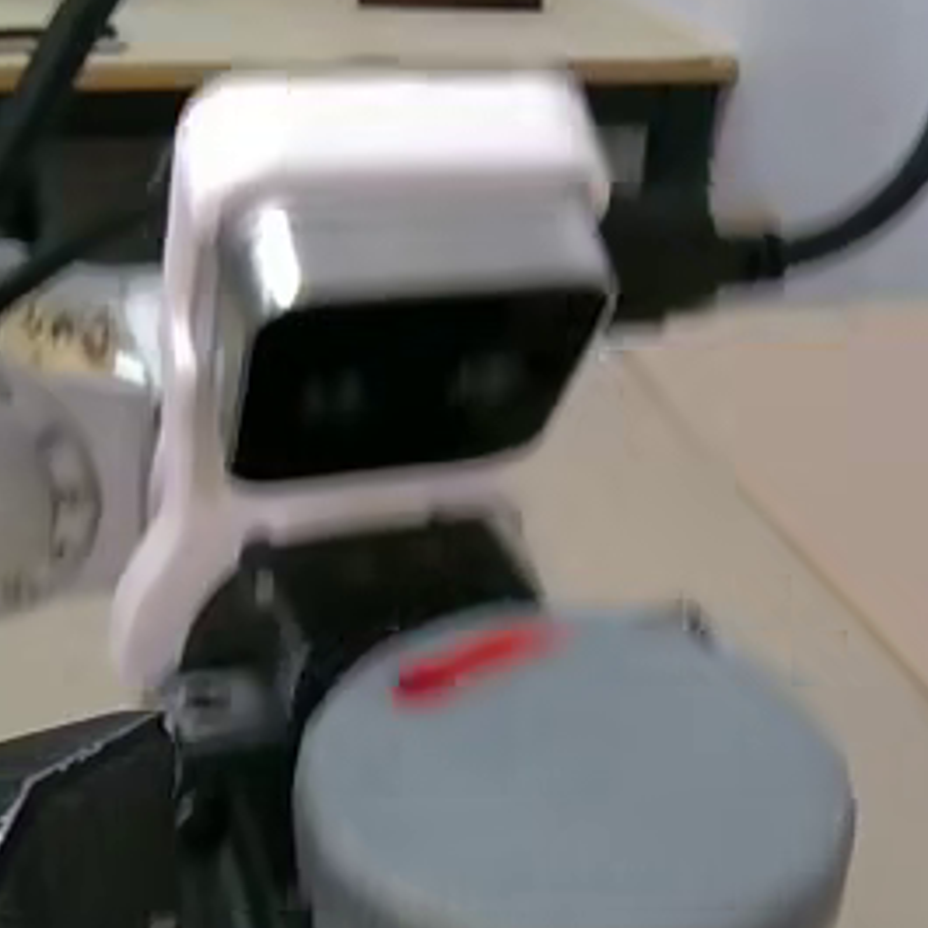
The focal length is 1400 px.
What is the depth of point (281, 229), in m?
0.145
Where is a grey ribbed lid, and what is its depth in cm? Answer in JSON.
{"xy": [586, 831], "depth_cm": 11.2}
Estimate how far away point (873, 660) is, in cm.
50.4
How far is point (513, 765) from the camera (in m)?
0.118
